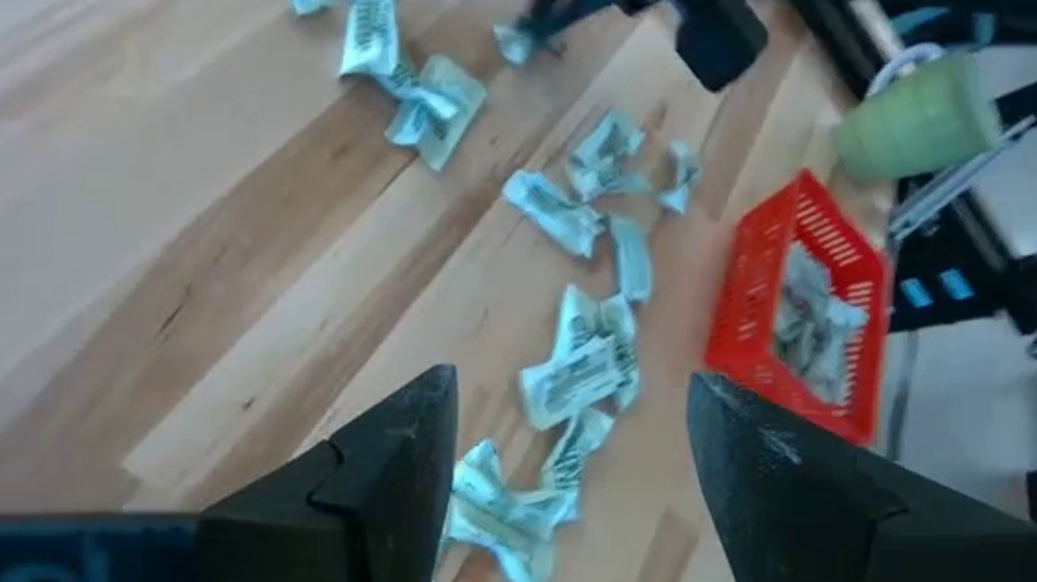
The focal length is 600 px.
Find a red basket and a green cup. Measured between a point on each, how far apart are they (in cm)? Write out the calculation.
Red basket: pixel (856, 265), depth ≈ 43.6 cm
Green cup: pixel (924, 125), depth ≈ 48.9 cm
Gap across the image ≈ 14.7 cm
Depth gap = 48.9 - 43.6 = 5.3 cm
Straight-line distance = √(gap across the image² + depth gap²) = √(14.7² + 5.3²) = 15.6 cm
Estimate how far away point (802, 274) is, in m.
0.403
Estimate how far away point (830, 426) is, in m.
0.350
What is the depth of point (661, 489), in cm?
33.2
